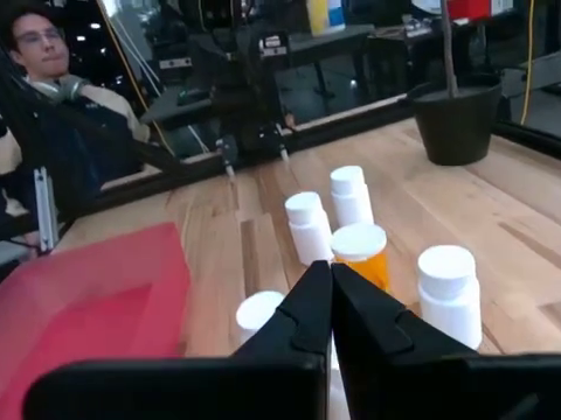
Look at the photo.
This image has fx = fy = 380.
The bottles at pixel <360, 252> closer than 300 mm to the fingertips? yes
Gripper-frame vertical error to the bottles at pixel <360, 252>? 78 mm down
